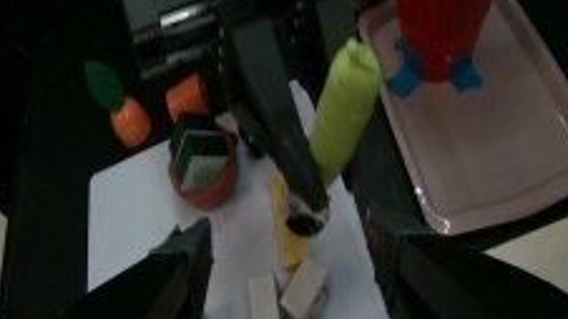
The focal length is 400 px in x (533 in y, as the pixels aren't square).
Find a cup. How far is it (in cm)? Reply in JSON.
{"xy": [441, 16], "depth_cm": 31.3}
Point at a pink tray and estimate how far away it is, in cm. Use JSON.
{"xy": [513, 146], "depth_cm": 33.7}
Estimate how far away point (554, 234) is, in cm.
30.3
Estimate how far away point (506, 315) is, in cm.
7.6
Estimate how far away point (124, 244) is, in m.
0.39
